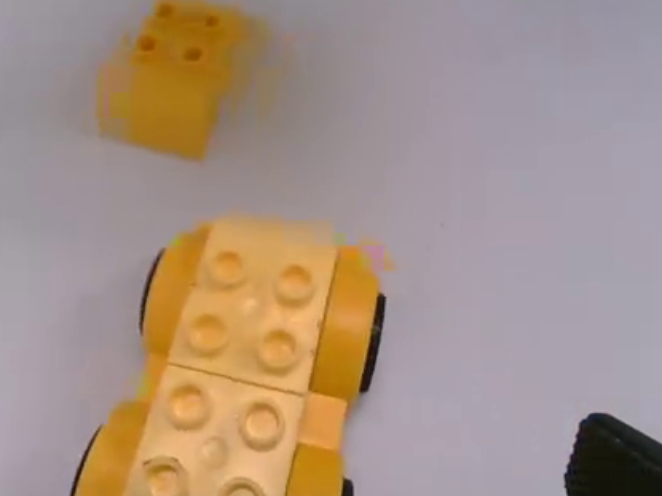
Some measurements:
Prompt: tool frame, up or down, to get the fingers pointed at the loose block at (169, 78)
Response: Up.

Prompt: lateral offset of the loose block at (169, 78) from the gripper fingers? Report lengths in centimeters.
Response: Left: 3.3 centimeters.

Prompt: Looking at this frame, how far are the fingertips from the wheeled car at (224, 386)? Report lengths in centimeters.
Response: 4.1 centimeters.

